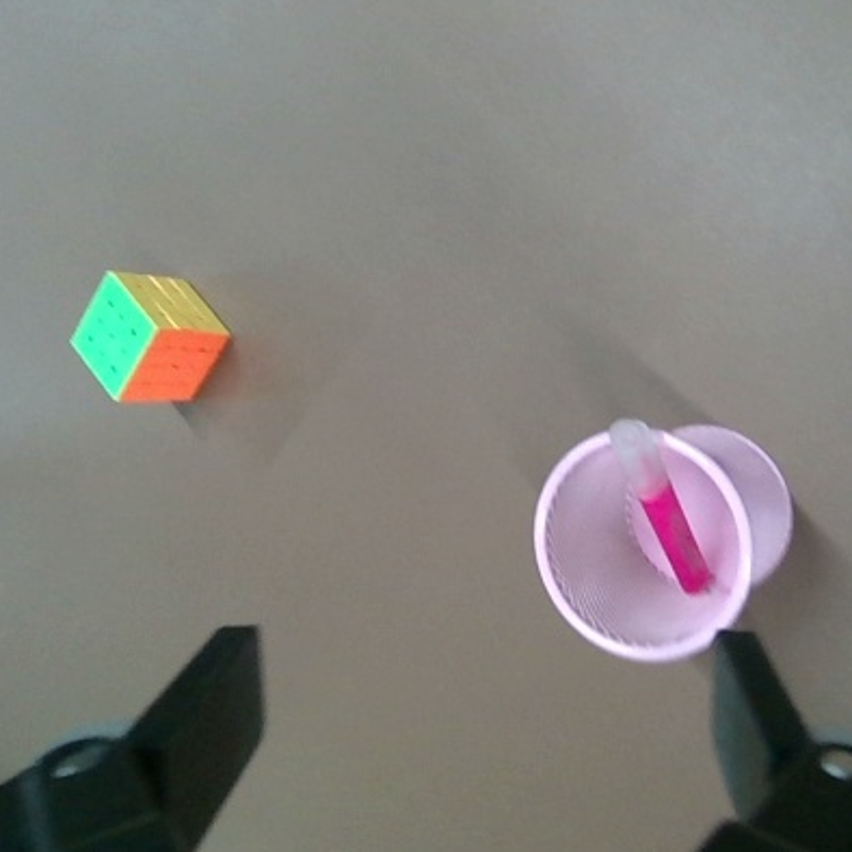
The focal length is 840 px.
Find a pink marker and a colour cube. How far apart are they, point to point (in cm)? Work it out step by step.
Pink marker: pixel (664, 524), depth ≈ 35.3 cm
Colour cube: pixel (150, 338), depth ≈ 50.5 cm
Gap in the image plane ≈ 30.0 cm
Depth gap = 50.5 − 35.3 = 15.2 cm
Straight-line distance = √(gap in the image plane² + depth gap²) = √(30.0² + 15.2²) = 33.6 cm
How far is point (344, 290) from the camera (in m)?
0.512
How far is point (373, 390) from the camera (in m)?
0.503
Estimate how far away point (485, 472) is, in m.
0.467
